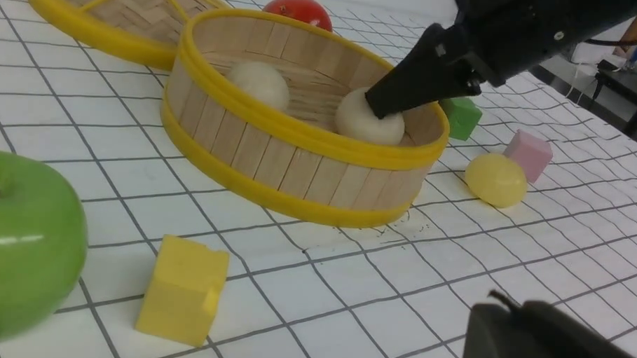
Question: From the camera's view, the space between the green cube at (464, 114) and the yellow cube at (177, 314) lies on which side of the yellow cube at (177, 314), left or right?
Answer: right

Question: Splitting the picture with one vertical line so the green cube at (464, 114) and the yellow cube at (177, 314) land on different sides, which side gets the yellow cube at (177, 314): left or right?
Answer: left

